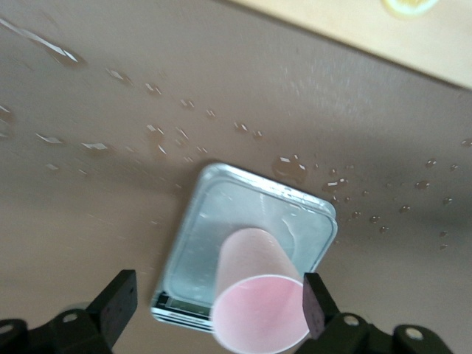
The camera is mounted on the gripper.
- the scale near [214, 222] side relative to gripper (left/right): Left
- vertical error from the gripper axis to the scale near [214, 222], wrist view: Up: 1.4 centimeters
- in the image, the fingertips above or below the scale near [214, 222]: Below
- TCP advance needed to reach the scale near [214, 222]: 10.5 centimeters
